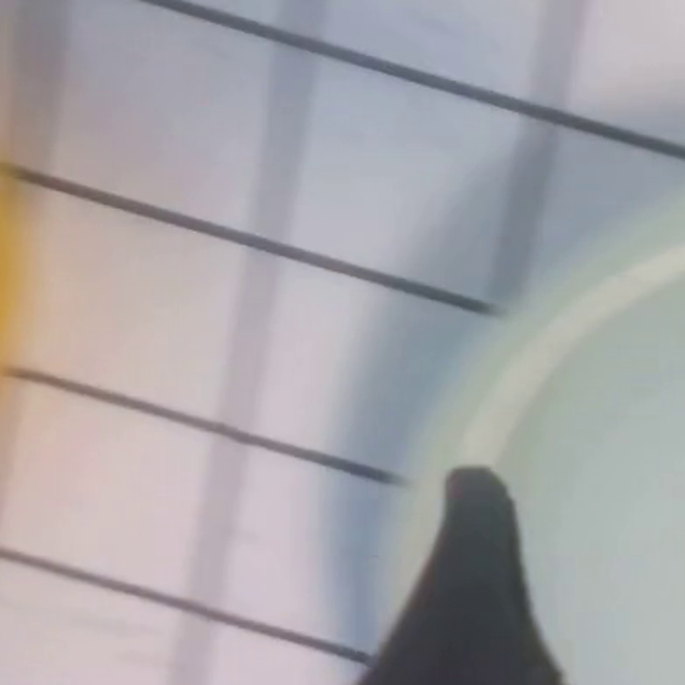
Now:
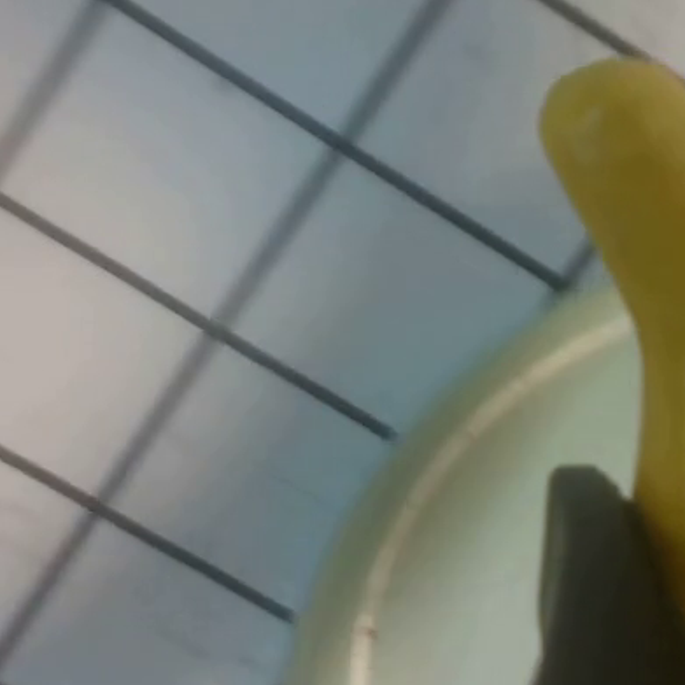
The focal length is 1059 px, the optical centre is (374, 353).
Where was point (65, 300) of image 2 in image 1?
[43, 432]
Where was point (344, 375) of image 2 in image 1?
[295, 430]
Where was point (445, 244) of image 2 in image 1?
[348, 292]
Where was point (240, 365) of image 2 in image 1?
[204, 446]
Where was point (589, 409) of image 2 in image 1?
[514, 400]
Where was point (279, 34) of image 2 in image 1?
[154, 157]
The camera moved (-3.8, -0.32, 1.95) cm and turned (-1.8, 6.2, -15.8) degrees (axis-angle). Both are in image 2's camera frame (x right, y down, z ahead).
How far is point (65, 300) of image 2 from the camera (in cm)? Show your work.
Match in image 1: (43, 432)
Lens distortion: small
Corrected for the turn = (43, 432) rotated by (1.8, -6.2, 15.8) degrees = (-91, 289)
Parallax in x = -91 − 65 = -156 px
Pixels from centre = -91 − 374 = -465 px
Depth = (focal length × move right − pixels from centre × move ahead) ÷ parallax = (1059 × (-3.8) − (-465) × 1.95) ÷ (-156) = (-4024.2 − (-906.75)) ÷ (-156) = -3117.45 ÷ (-156) = 20.0 cm
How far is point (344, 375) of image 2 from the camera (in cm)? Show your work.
Match in image 1: (295, 430)
Lens distortion: small
Corrected for the turn = (295, 430) rotated by (1.8, -6.2, 15.8) degrees = (166, 357)
Parallax in x = 166 − 344 = -178 px
Pixels from centre = 166 − 374 = -208 px
Depth = (focal length × move right − pixels from centre × move ahead) ÷ parallax = (1059 × (-3.8) − (-208) × 1.95) ÷ (-178) = (-4024.2 − (-405.6)) ÷ (-178) = -3618.6 ÷ (-178) = 20.3 cm
